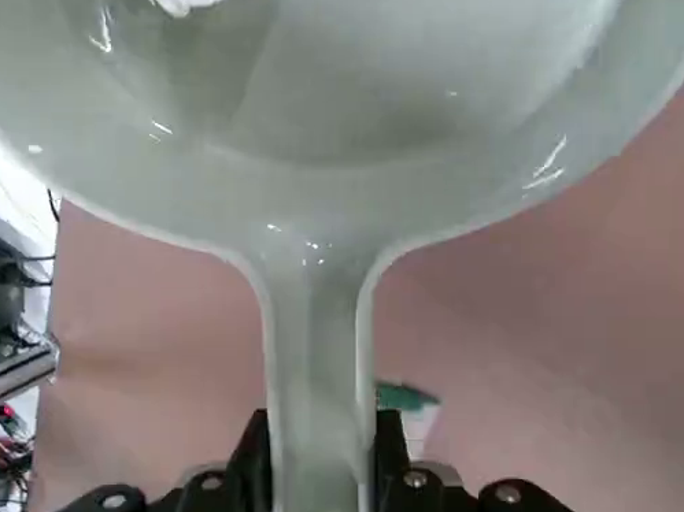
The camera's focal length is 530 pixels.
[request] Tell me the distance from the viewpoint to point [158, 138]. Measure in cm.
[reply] Roughly 17.8 centimeters.
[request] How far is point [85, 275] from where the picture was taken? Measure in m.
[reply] It's 0.699 meters away.
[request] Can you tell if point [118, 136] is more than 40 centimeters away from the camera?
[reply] No.
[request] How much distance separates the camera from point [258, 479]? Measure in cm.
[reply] Around 12.4 centimeters.
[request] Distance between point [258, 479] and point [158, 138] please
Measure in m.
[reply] My estimate is 0.114 meters.
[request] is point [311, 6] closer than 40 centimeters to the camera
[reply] Yes.
